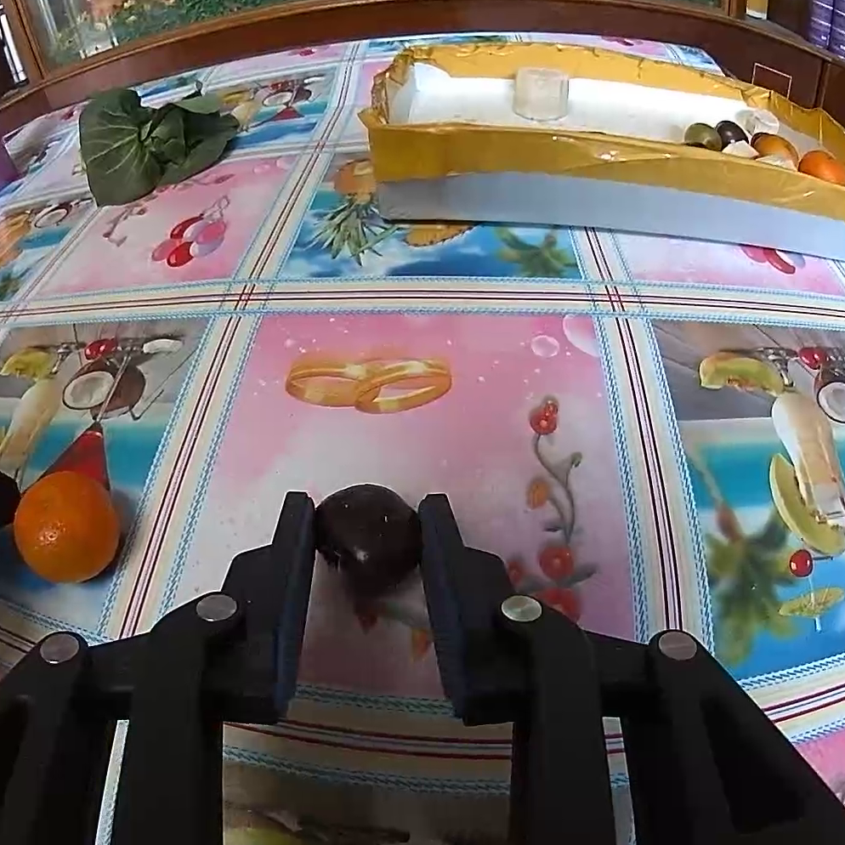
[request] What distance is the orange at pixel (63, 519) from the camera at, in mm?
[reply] 123 mm
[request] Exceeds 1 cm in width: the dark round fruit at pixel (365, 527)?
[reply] Yes
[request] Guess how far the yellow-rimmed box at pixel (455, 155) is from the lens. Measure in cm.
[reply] 19.2 cm
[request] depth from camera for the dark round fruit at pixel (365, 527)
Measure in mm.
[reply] 112 mm
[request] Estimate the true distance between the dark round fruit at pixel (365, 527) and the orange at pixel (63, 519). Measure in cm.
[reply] 8.4 cm
